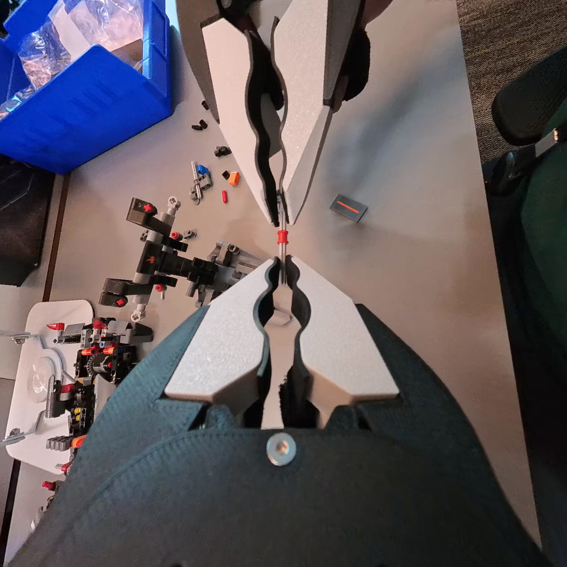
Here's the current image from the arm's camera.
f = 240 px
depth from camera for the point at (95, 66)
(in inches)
10 in
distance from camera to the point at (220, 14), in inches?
4 in
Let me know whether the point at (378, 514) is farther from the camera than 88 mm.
No
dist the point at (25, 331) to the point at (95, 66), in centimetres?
40 cm
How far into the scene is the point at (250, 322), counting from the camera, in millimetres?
86 mm
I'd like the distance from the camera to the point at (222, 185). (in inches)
11 in
